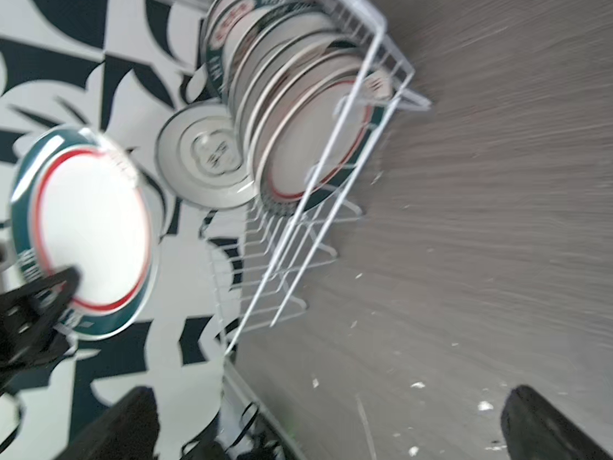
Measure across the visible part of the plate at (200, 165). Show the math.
Physical size ≈ 17.4 cm
Edges: (182, 110), (217, 208)
Size in the image = √((217 - 182)² + (208 - 110)²) = 104 px
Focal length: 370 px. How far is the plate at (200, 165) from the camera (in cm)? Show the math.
Depth = focal length · physical size / size in the image = 370 · 17.4 / 104 = 61.9 cm
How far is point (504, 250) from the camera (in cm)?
30.4
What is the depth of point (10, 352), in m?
0.357
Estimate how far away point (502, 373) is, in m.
0.298
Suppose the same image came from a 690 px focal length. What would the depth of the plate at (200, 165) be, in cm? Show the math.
Depth = focal length · physical size / size in the image = 690 · 17.4 / 104 = 115.4 cm
